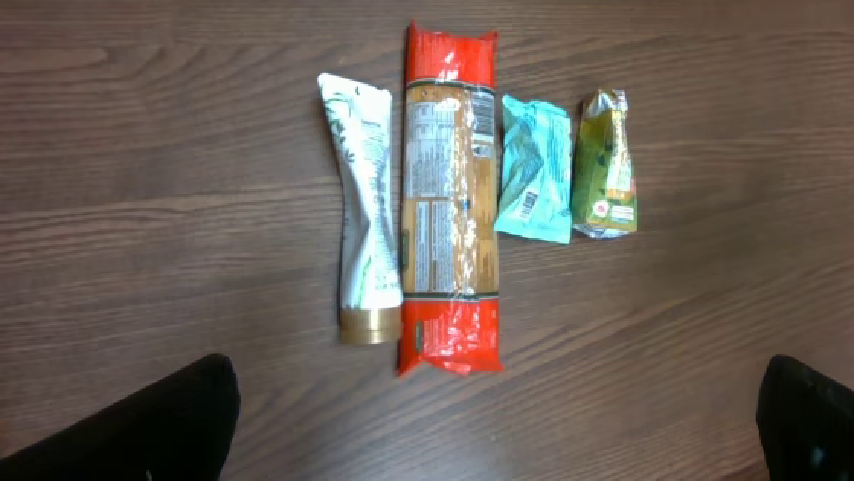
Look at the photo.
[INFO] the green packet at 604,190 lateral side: right
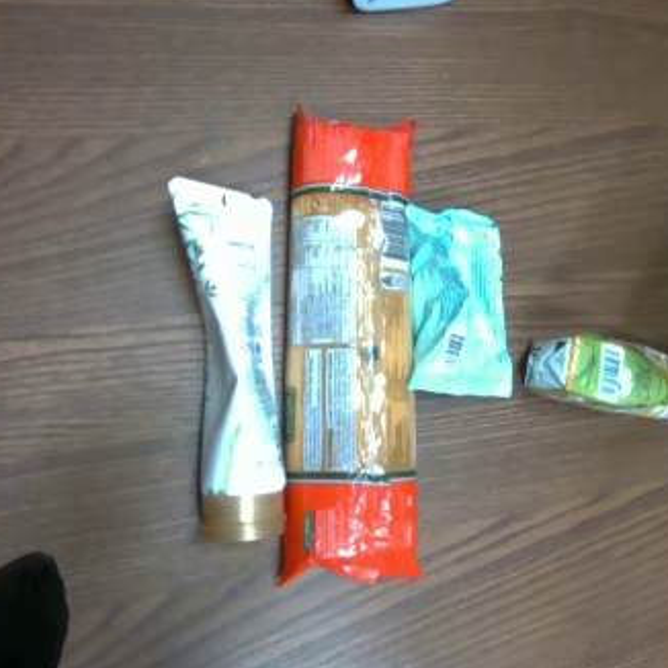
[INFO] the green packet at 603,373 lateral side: right
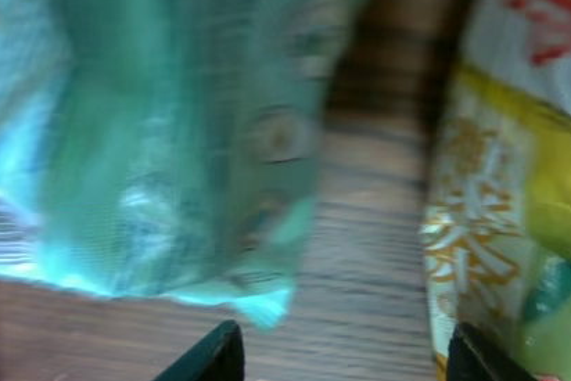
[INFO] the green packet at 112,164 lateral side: left
